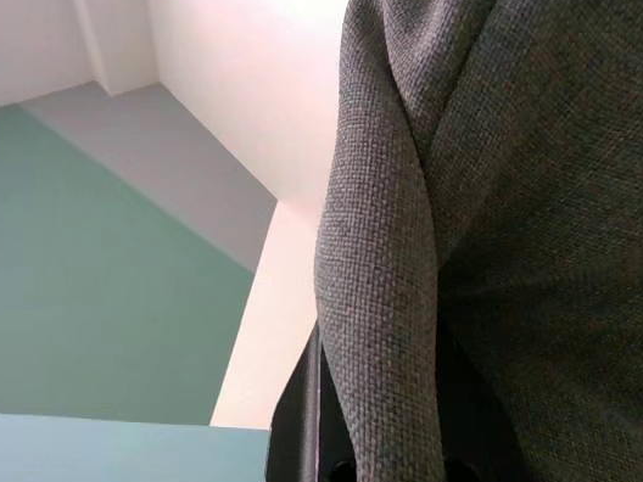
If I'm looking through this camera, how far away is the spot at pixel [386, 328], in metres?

0.06 m

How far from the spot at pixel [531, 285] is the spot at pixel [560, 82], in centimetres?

3 cm

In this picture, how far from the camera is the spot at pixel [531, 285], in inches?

3 in

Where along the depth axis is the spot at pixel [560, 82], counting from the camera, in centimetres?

6 cm

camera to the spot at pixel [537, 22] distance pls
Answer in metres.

0.06 m

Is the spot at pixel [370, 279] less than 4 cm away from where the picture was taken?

no

